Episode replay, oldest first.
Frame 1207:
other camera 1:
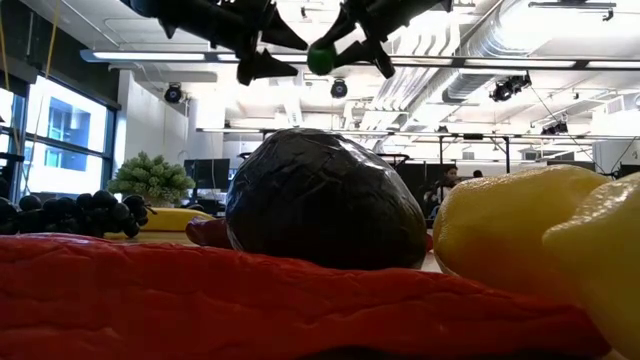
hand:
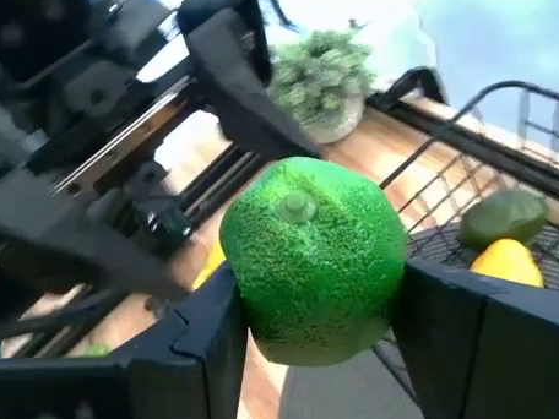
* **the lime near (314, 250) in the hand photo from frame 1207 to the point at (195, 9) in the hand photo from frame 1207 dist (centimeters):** 15.3
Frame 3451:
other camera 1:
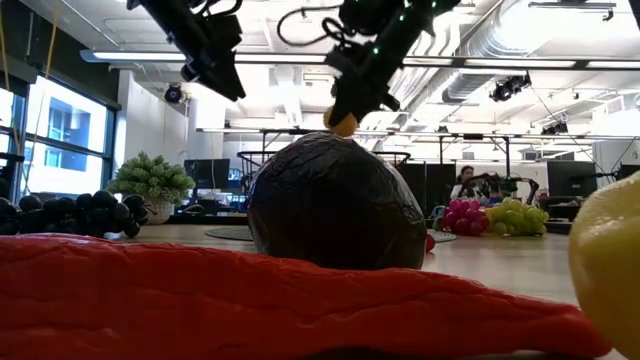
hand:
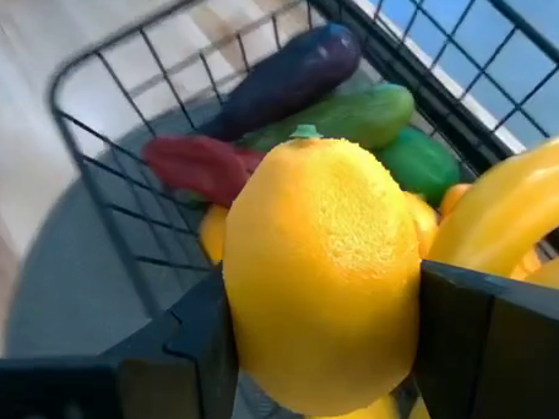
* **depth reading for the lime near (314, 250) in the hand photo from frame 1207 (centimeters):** 8.2
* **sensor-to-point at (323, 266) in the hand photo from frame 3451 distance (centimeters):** 7.7
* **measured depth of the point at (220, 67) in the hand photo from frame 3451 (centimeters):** 34.8
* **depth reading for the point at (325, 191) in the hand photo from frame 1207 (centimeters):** 8.5
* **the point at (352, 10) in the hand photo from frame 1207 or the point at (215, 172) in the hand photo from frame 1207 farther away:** point at (352, 10) in the hand photo from frame 1207
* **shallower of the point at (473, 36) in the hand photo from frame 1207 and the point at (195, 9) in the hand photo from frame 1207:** point at (195, 9) in the hand photo from frame 1207
